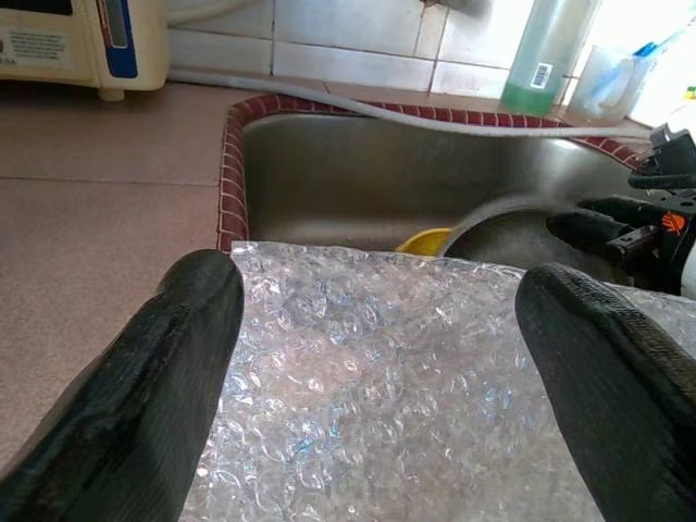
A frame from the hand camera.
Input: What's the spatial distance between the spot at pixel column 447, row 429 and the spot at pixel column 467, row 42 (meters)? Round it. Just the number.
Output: 0.51
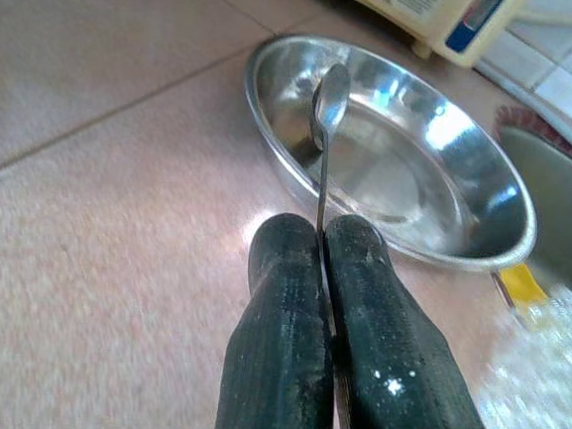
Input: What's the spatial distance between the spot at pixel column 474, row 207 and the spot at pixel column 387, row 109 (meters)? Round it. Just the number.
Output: 0.09
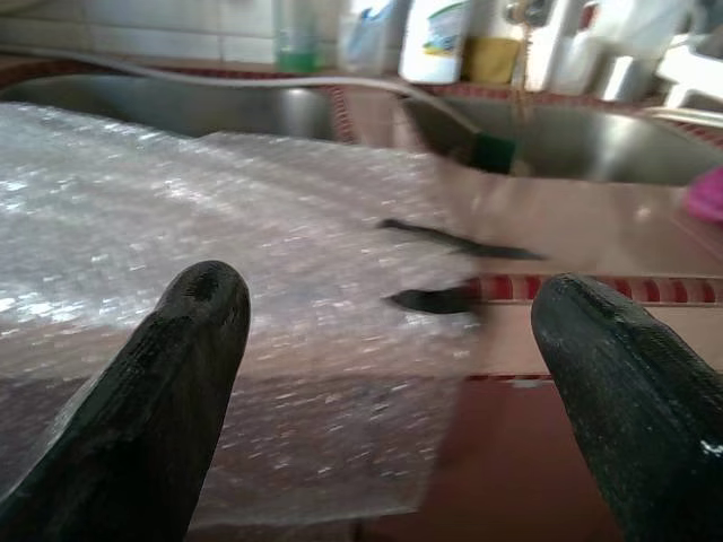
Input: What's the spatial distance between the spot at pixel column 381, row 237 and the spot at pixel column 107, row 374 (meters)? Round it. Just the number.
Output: 0.22
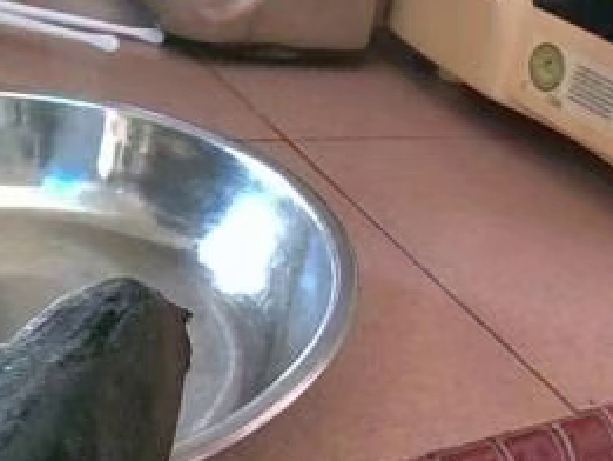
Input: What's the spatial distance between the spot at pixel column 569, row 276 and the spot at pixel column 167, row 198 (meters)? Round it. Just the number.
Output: 0.14
